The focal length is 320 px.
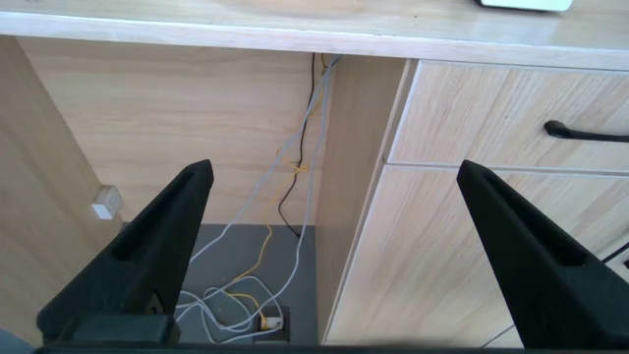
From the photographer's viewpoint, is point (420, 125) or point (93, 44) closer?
point (420, 125)

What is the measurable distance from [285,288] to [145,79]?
0.768 meters

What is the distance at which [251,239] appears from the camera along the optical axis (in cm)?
121.5

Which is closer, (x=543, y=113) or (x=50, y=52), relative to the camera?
(x=543, y=113)

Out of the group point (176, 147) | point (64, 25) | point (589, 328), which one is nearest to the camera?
point (589, 328)

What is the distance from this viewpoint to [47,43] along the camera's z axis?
764 millimetres

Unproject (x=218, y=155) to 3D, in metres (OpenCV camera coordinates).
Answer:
(-0.287, -0.092, 1.021)

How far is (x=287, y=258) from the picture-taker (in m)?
1.180

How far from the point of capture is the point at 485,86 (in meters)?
0.328

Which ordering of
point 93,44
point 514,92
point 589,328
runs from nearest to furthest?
point 589,328
point 514,92
point 93,44

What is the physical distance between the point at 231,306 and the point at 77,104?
75.0cm

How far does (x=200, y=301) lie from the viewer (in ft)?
3.527

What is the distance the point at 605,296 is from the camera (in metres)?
0.073

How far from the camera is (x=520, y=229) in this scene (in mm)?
94

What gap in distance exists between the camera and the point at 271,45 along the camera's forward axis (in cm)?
29.3

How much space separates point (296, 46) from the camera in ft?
0.960

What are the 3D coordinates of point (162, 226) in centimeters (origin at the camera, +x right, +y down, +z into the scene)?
(-4.2, 1.2, 9.2)

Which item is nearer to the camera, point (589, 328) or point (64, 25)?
point (589, 328)

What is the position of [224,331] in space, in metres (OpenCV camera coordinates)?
(-0.270, 0.465, 1.030)

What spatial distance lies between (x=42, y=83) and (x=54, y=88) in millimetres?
26

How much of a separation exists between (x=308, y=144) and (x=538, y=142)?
64.9 centimetres

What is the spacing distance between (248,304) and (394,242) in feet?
2.337

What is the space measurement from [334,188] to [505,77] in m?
0.478
